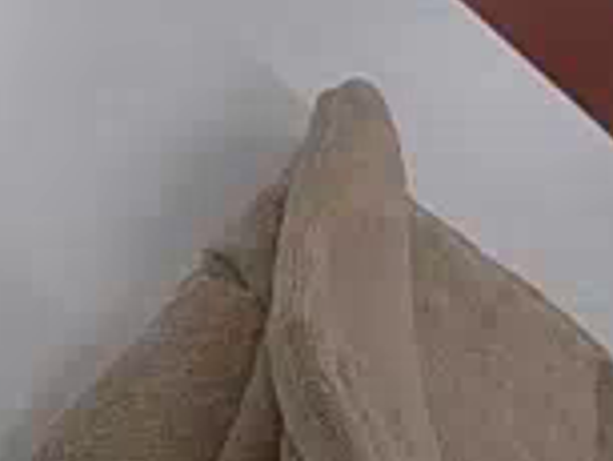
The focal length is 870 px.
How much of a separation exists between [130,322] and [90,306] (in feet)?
0.06

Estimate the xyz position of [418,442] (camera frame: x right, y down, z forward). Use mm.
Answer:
(38, 76, 323)

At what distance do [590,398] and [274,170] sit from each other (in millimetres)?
193

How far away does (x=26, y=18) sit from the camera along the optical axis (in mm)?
355

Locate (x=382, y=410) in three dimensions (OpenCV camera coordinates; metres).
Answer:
(0.024, 0.062, 0.309)

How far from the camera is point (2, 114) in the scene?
325mm

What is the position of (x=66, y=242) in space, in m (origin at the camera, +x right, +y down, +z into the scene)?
(-0.090, 0.004, 0.317)

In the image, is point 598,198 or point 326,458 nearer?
point 326,458

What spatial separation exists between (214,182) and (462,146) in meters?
0.18

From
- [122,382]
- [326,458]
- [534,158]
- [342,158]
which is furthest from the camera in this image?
[534,158]

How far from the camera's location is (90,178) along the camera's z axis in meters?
0.34

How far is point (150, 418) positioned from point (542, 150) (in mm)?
339

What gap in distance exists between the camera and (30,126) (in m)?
0.33

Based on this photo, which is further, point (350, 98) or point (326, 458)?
point (350, 98)

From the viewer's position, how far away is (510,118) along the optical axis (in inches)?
21.36

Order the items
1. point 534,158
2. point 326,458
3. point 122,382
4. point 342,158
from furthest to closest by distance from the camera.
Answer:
point 534,158, point 342,158, point 122,382, point 326,458

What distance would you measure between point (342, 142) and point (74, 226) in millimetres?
106

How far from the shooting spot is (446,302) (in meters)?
0.43

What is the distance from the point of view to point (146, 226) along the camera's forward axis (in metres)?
0.34

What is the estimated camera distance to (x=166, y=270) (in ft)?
1.11

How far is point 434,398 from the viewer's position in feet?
1.29

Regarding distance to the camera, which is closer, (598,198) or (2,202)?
(2,202)
